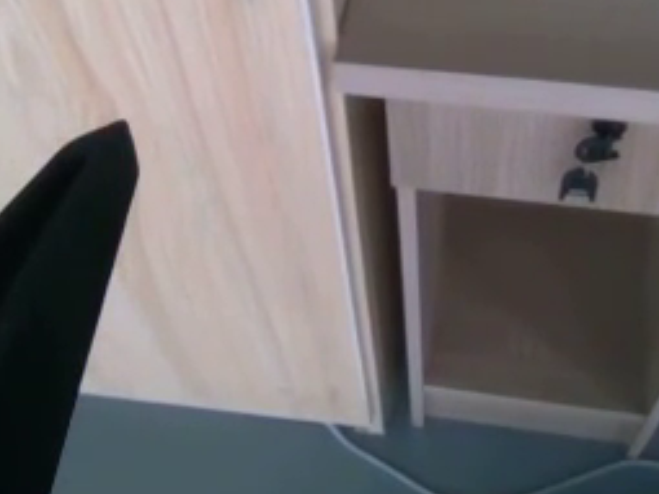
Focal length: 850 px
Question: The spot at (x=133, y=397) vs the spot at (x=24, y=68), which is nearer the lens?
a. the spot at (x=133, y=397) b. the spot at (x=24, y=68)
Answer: b. the spot at (x=24, y=68)

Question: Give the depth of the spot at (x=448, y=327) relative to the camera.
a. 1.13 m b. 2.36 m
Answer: a. 1.13 m

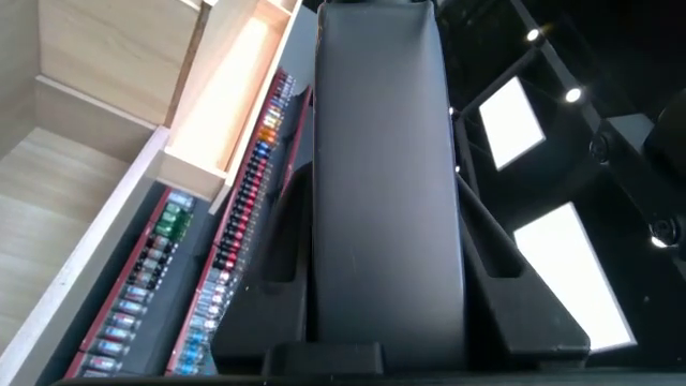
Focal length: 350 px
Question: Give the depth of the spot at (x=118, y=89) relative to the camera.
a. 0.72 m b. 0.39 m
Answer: a. 0.72 m

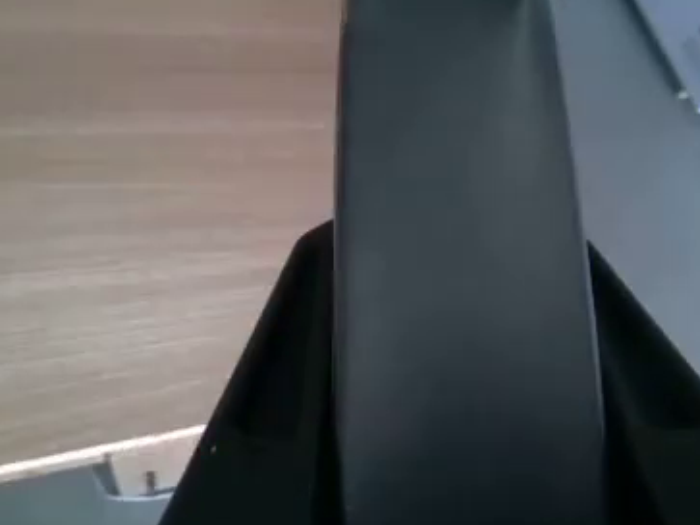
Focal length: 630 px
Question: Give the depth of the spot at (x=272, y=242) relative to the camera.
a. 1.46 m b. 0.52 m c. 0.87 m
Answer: b. 0.52 m

